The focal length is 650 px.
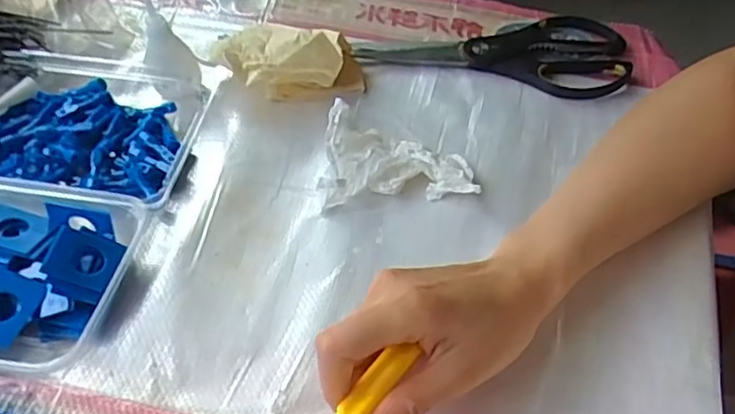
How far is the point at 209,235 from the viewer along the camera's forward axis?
43.2cm

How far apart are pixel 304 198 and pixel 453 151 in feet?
0.37

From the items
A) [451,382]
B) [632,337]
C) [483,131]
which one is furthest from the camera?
[483,131]

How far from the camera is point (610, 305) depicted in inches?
15.60

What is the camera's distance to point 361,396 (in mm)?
314

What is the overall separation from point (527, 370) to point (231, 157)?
24.8 centimetres

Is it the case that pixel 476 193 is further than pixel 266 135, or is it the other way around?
pixel 266 135

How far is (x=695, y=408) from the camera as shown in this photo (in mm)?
353

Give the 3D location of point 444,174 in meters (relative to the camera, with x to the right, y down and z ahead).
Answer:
(0.053, -0.022, 0.440)

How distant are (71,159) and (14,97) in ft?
0.28

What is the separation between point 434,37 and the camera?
554 mm

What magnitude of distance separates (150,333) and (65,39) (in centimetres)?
25.7

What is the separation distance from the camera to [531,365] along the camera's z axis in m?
0.38

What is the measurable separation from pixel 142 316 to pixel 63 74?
213mm

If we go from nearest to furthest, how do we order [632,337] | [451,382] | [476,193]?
1. [451,382]
2. [632,337]
3. [476,193]

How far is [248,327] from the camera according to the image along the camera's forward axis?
0.40m

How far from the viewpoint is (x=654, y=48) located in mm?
542

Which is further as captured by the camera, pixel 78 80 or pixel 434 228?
pixel 78 80

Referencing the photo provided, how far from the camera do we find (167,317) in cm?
40.3

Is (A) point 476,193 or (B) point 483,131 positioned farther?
(B) point 483,131

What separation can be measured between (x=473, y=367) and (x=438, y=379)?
0.02 metres

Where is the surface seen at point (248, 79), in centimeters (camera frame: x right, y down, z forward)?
(-8.6, -9.4, 49.1)

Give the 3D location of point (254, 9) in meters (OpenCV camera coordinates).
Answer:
(-0.098, -0.173, 0.584)
